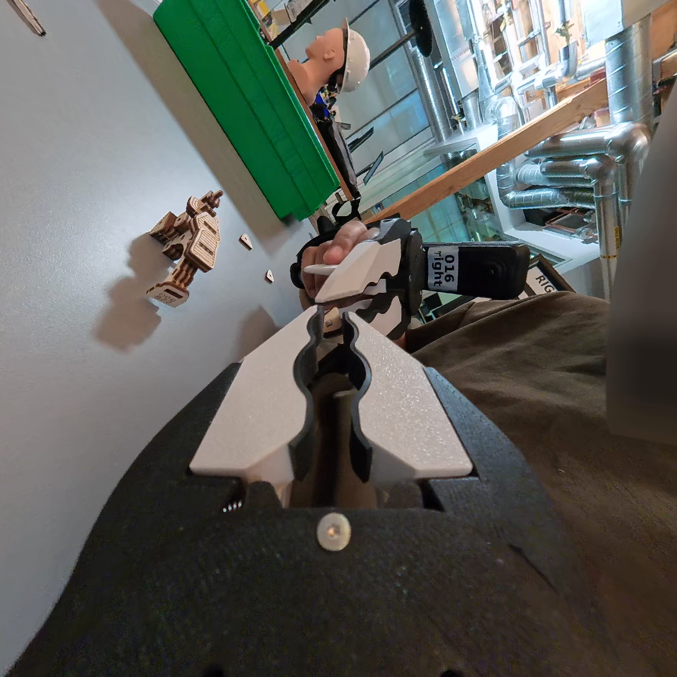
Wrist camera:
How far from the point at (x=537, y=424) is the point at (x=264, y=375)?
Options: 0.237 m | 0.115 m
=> 0.237 m
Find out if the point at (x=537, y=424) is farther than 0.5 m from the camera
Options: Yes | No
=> No
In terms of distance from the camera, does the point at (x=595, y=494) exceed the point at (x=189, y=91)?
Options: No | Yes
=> No
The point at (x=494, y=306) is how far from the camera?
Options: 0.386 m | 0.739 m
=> 0.386 m
